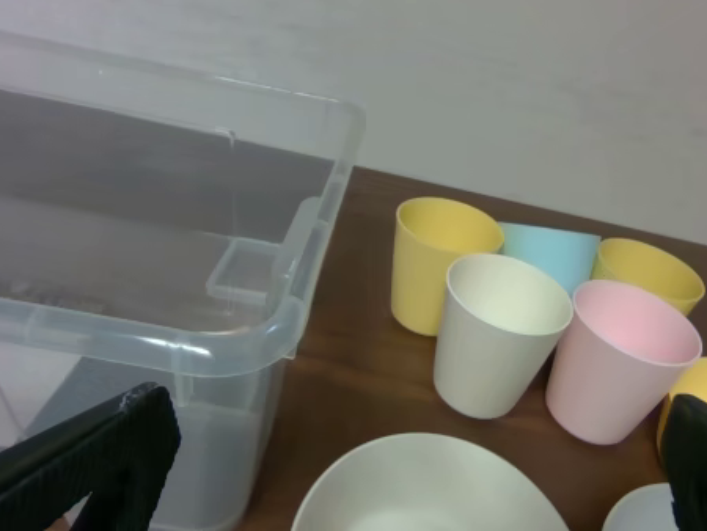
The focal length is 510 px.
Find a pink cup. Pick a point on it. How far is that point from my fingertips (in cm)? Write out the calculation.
Where the fingertips would meet: pixel (410, 433), depth ≈ 9.5 cm
Pink cup: pixel (613, 363), depth ≈ 27.9 cm
Forward = object depth − fingertip depth = 27.9 − 9.5 = 18.4 cm
Right of the fingertips ≈ 11.1 cm
Down from the fingertips ≈ 3.0 cm
Straight-line distance = √(forward² + right² + down²) = √(18.4² + 11.1² + 3.0²) = 21.7 cm
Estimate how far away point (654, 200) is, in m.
0.581
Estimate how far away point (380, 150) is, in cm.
57.7
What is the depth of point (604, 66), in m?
0.506
